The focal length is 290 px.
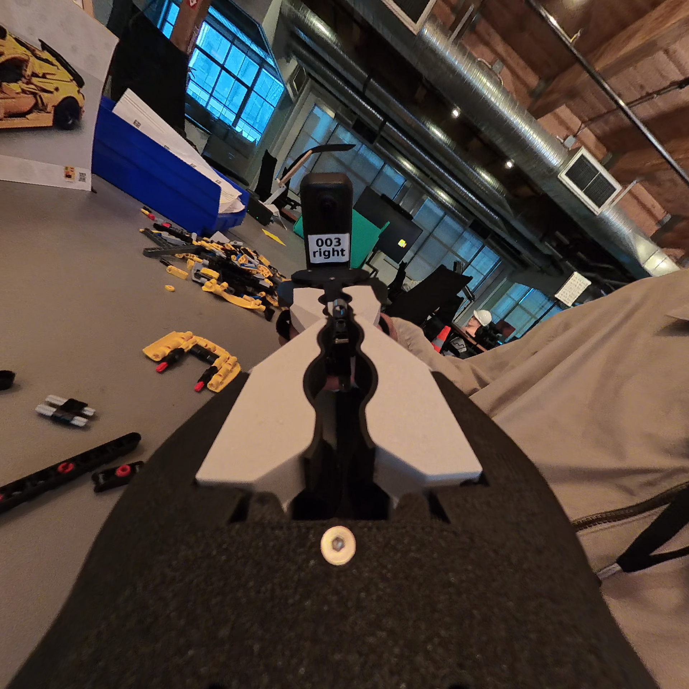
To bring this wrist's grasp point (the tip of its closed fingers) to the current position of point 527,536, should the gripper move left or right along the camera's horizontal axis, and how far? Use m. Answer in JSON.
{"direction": "right", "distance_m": 0.035}

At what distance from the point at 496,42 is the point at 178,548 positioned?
482.2 centimetres

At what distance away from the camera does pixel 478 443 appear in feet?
0.237

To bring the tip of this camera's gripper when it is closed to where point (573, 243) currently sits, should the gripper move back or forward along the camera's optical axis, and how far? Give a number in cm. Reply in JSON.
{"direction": "forward", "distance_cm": 451.3}

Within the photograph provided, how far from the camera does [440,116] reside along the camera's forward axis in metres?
4.251

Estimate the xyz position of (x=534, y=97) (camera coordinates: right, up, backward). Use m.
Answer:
(2.204, 2.861, -3.347)

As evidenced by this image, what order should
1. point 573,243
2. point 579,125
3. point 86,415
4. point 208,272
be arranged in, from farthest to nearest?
1. point 573,243
2. point 579,125
3. point 208,272
4. point 86,415

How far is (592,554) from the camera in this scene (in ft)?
0.696

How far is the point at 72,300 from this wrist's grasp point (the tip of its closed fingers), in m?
0.238

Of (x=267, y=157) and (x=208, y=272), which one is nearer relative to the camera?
(x=208, y=272)

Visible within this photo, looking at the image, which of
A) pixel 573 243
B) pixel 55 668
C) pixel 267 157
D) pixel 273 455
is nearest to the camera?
pixel 55 668

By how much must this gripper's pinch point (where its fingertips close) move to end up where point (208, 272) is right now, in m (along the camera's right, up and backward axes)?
(-0.187, 0.084, -0.244)

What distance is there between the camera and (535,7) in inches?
84.73

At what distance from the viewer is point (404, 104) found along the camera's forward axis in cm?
425.4

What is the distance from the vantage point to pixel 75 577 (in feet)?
0.387

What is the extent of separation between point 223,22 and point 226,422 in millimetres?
7166

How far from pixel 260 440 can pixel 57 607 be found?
0.121 m

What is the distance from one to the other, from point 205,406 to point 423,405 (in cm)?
6.2

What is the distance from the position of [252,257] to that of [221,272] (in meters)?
0.083

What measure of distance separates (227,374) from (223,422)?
0.675ft

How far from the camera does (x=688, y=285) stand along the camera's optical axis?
28.4 centimetres

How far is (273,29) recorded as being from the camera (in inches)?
166.77

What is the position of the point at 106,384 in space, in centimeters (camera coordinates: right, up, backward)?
(-16.0, -2.7, -19.4)

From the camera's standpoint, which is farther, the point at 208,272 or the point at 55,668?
the point at 208,272

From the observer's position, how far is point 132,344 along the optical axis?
0.776 ft

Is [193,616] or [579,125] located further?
[579,125]

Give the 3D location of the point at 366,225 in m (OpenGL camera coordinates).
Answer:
(0.109, 0.597, -1.456)
